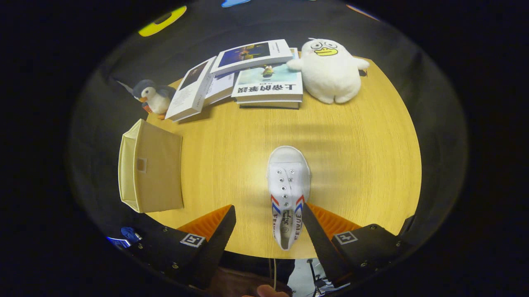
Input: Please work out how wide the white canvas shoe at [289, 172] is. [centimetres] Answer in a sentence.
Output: The width across the white canvas shoe at [289, 172] works out to 7.1 cm.
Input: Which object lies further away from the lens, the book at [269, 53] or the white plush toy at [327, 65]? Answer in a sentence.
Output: Between the book at [269, 53] and the white plush toy at [327, 65], the more distant from the lens is the book.
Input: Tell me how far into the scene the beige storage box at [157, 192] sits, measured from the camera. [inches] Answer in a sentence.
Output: Seen from the camera, the beige storage box at [157, 192] lies at a depth of 9.9 in.
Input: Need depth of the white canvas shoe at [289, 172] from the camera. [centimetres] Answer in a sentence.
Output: From the viewpoint of this photo, the white canvas shoe at [289, 172] is 25.0 cm away.
